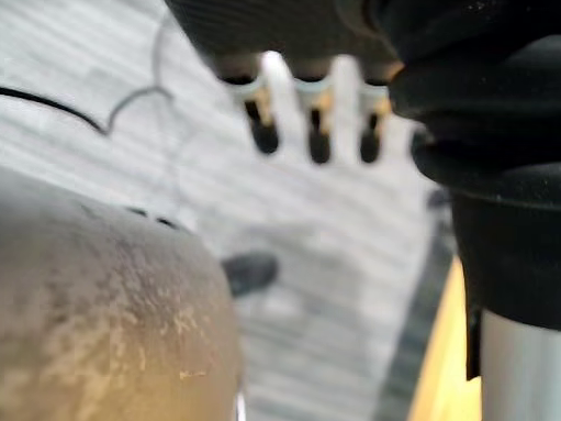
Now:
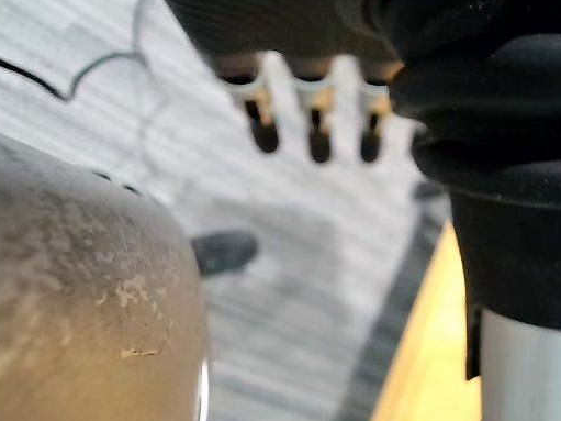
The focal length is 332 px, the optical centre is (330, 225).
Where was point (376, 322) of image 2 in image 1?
[400, 335]
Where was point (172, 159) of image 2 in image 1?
[193, 188]
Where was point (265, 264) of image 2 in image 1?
[286, 283]
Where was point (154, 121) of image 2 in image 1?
[178, 156]
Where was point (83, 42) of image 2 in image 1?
[106, 84]
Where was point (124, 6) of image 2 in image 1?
[141, 48]
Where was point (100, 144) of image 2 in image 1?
[125, 179]
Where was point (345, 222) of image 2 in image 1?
[362, 236]
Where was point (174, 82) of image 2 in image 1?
[190, 115]
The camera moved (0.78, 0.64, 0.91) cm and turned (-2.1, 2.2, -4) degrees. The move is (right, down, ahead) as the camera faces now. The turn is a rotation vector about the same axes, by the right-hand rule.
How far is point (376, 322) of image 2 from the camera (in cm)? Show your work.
In image 1: (400, 335)
Lens distortion: small
Without the rotation = (400, 335) rotated by (2.1, -2.2, 4) degrees = (379, 325)
Disparity in x = 379 - 376 = 3 px, too small to triangulate
Depth: about 64.7 cm
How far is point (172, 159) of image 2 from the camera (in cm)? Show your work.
In image 1: (193, 188)
Lens distortion: small
Without the rotation = (193, 188) rotated by (2.1, -2.2, 4) degrees = (180, 165)
Disparity in x = 180 - 172 = 8 px, too small to triangulate
Depth: about 51.5 cm
